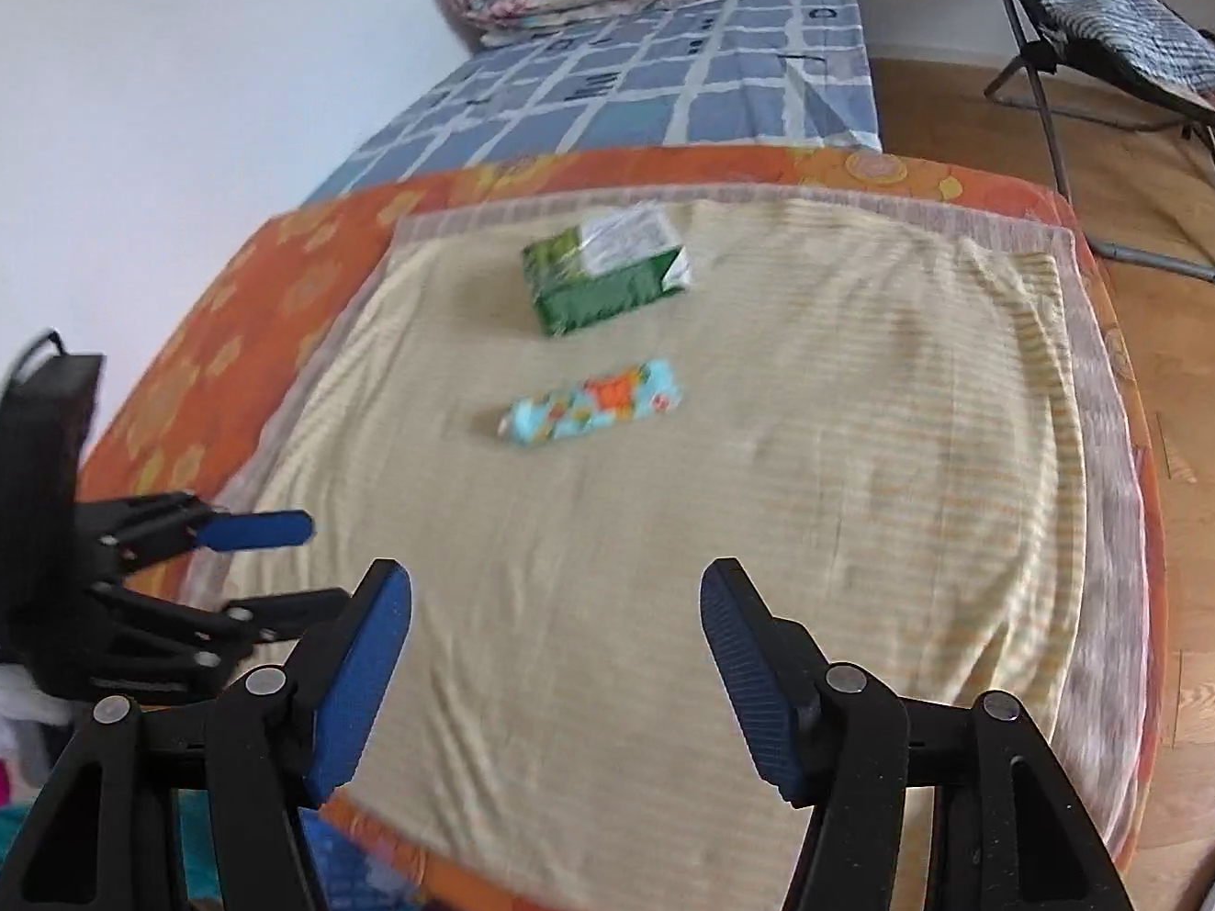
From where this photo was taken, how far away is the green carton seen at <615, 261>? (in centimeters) That's 36.1cm.
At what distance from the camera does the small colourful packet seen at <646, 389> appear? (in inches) About 13.3in from the camera.
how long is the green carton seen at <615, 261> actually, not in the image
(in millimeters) I'd put the green carton seen at <615, 261> at 105mm.
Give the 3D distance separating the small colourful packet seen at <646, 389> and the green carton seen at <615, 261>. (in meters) Best guess: 0.091m.
